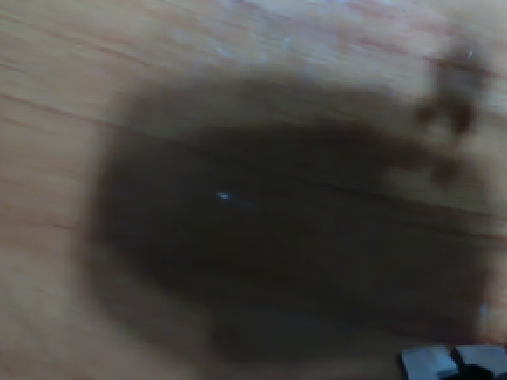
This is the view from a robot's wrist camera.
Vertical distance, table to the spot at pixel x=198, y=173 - 0.000 meters
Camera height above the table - 0.405 meters
